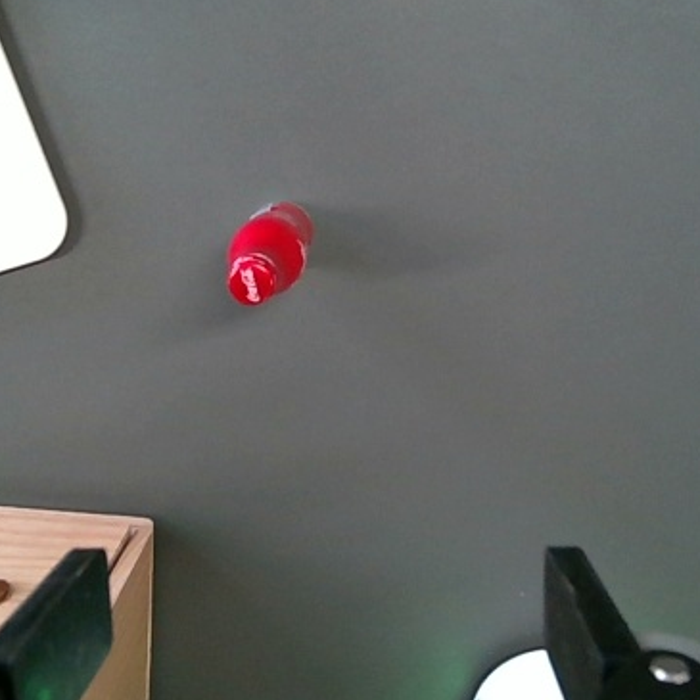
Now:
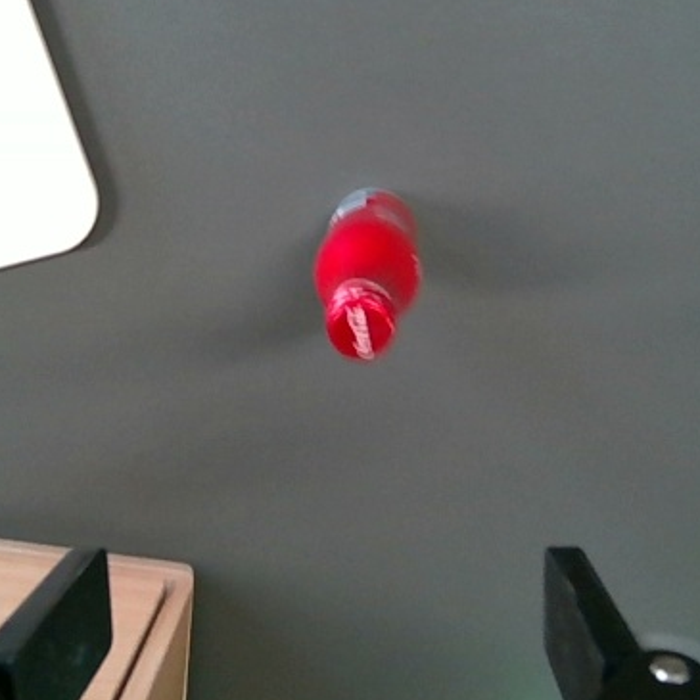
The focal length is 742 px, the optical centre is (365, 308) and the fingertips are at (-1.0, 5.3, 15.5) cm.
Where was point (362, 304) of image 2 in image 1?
[251, 267]
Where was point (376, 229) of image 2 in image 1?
[273, 223]
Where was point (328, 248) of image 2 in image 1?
[236, 237]
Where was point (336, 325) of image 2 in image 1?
[234, 284]
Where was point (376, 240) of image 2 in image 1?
[270, 228]
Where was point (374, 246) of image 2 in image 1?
[268, 231]
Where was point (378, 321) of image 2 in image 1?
[265, 279]
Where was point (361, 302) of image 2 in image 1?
[251, 265]
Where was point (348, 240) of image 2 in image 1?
[250, 229]
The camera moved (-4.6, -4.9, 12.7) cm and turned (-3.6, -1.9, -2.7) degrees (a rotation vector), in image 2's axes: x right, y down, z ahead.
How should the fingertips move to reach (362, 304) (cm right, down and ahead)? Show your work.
Match in image 1: (251, 267)
Lens distortion: small
With the camera's turn undone = (251, 267) rotated by (3.6, 1.9, 2.7) degrees = (279, 216)
Shift in y = 216 - 304 = -88 px
Pixels from centre = 216 - 308 = -92 px
Depth = (focal length × move down - pixels from centre × move ahead) / shift = (742 × (-4.9) - (-92) × 12.7) / (-88) = (-3635.8 - (-1168.4)) / (-88) = -2467.4 / (-88) = 28.0 cm
Right of the camera = (x - centre x) × depth / focal length = (362 - 365) × 28.0 / 742 = -0.1 cm
Down from the camera = (y - centre y) × depth / focal length = (304 - 308) × 28.0 / 742 = -0.2 cm
Offset = (right, down, depth) - fingertips = (-0.1, -0.2, 28.0) - (-1.0, 5.3, 15.5) = (0.9, -5.5, 12.5) cm
Between the fingers? no
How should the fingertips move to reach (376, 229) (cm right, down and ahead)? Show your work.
Match in image 1: (273, 223)
Lens distortion: small
With the camera's turn undone = (273, 223) rotated by (3.6, 1.9, 2.7) degrees = (302, 172)
Shift in x = 302 - 376 = -74 px
Pixels from centre = 302 - 365 = -63 px
Depth = (focal length × move right - pixels from centre × move ahead) / shift = (742 × (-4.6) - (-63) × 12.7) / (-74) = (-3413.2 - (-800.1)) / (-74) = -2613.1 / (-74) = 35.3 cm
Right of the camera = (x - centre x) × depth / focal length = (376 - 365) × 35.3 / 742 = 0.5 cm
Down from the camera = (y - centre y) × depth / focal length = (229 - 308) × 35.3 / 742 = -3.8 cm
Offset = (right, down, depth) - fingertips = (0.5, -3.8, 35.3) - (-1.0, 5.3, 15.5) = (1.5, -9.1, 19.8) cm
Between the fingers? no
